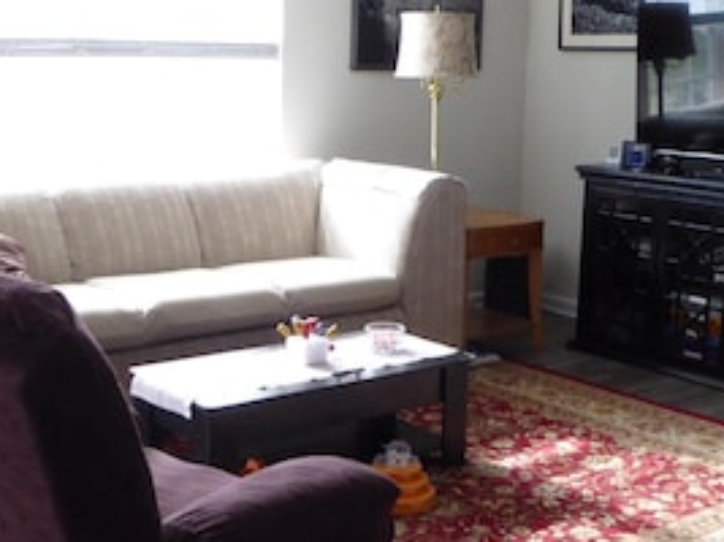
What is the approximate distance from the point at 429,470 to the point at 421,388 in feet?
1.14

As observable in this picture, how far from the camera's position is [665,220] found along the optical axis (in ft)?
16.9

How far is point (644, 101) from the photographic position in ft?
17.6

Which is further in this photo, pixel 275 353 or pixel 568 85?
pixel 568 85

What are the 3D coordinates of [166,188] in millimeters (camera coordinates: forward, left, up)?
(4868, 810, 342)

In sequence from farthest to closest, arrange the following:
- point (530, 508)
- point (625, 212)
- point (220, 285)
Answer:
point (625, 212) → point (220, 285) → point (530, 508)

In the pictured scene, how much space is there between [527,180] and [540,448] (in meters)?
2.54

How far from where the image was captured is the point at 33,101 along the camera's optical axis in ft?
15.7

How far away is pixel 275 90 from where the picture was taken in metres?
5.45

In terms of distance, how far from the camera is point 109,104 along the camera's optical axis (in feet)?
16.4

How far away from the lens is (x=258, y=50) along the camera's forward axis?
17.6 ft

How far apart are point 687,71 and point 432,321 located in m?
1.55

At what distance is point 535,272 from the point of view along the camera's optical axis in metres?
5.55

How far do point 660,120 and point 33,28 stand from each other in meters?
2.72

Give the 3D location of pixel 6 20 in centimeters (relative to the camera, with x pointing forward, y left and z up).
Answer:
(466, 142, 100)

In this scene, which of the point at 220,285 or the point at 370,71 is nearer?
the point at 220,285

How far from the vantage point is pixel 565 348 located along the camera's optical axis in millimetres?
5626

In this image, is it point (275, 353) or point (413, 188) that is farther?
point (413, 188)

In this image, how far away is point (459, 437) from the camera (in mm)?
3947

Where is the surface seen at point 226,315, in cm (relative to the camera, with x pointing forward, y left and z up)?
(433, 50, -16)

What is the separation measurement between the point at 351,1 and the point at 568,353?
6.37 ft

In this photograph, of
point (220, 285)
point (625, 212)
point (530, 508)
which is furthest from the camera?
point (625, 212)

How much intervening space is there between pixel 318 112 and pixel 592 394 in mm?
1844
